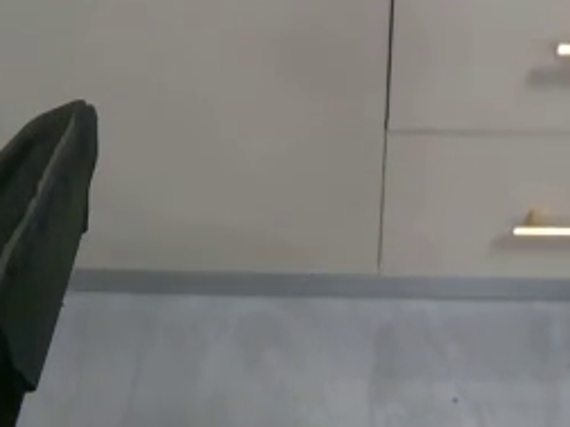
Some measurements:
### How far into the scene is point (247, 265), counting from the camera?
78.1 cm from the camera.

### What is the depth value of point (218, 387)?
Depth: 80.8 cm.

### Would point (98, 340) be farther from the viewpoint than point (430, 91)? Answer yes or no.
yes

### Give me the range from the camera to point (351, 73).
That's 58.5 cm.

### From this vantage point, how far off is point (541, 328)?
It's about 81.7 cm away.

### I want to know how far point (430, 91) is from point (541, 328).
Roughly 35.9 cm in a straight line.

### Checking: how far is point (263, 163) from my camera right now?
That's 66.9 cm.

